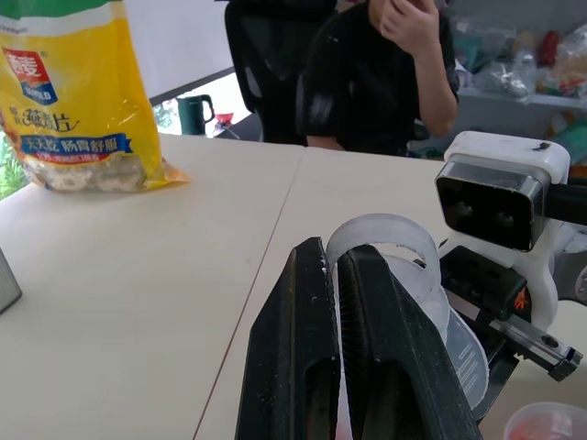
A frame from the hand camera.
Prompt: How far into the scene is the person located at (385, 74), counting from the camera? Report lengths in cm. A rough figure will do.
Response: 87 cm

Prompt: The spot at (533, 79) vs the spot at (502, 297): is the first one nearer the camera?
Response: No

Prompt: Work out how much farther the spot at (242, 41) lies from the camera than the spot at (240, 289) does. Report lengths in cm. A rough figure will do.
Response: 67 cm

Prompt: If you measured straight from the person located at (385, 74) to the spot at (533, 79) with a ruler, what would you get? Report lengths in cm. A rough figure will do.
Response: 81 cm

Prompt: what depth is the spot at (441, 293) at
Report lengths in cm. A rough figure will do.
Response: 10 cm

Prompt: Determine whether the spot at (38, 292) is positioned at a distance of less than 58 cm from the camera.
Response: Yes

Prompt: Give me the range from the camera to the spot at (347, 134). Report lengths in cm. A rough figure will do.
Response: 92 cm

